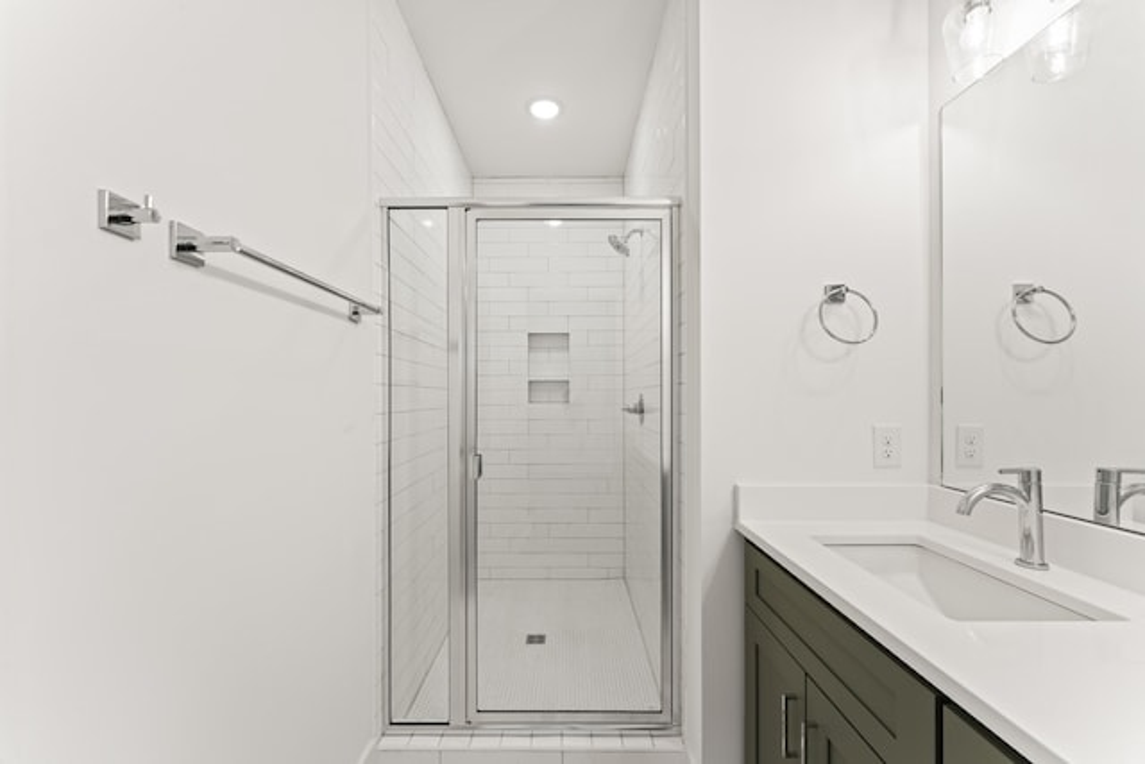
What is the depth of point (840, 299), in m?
1.896
